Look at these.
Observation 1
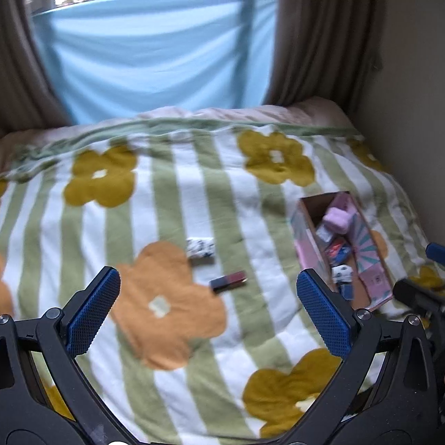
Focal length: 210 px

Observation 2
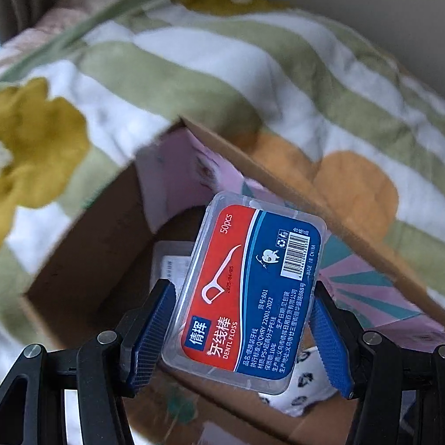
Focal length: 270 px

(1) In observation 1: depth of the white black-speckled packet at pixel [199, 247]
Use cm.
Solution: Roughly 47.8 centimetres.
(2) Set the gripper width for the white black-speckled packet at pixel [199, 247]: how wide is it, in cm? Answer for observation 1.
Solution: 6.6 centimetres or so.
